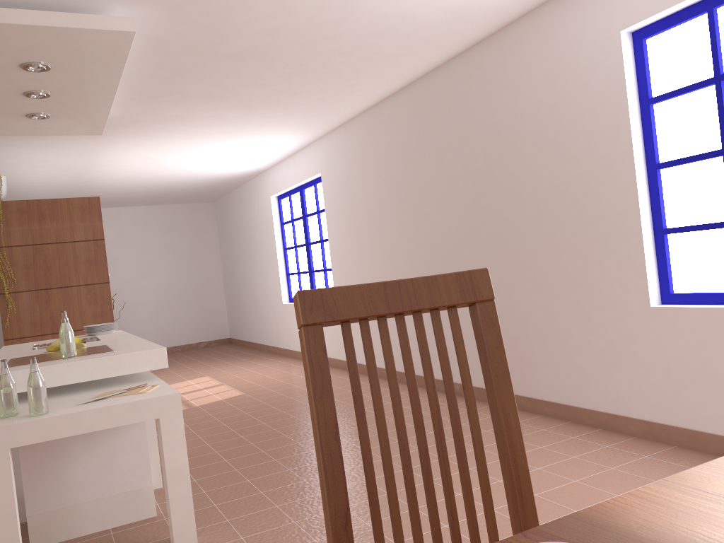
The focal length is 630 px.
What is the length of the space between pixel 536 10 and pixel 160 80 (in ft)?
8.15

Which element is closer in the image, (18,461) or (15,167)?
(18,461)

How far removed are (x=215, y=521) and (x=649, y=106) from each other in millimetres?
2958

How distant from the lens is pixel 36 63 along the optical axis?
3.33m

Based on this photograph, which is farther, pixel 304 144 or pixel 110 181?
pixel 110 181

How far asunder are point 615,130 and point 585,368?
137 cm

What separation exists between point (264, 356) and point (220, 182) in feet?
8.34

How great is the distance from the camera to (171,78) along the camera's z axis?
4.24 m

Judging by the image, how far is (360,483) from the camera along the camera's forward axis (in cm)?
315

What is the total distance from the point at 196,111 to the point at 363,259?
6.76 ft

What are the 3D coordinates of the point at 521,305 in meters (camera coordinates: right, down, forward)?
(1.05, 0.23, 4.14)

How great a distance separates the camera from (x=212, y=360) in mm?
8898

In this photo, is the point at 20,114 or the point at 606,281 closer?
the point at 606,281

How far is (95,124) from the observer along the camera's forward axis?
15.3 feet

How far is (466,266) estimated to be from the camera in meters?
4.62

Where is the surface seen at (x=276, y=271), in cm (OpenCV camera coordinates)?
(-116, 0, 845)

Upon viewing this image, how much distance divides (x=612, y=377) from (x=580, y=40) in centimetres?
189

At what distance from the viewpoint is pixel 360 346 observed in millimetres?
6373

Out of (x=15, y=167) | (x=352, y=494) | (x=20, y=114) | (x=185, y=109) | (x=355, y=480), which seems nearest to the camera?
(x=352, y=494)

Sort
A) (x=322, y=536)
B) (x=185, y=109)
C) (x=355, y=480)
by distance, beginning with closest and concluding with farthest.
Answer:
(x=322, y=536) → (x=355, y=480) → (x=185, y=109)

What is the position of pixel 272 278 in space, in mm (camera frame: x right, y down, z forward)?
(-1229, 102, 8615)

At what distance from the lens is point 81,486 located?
2.89 m

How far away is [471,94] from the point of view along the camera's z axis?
4371 mm
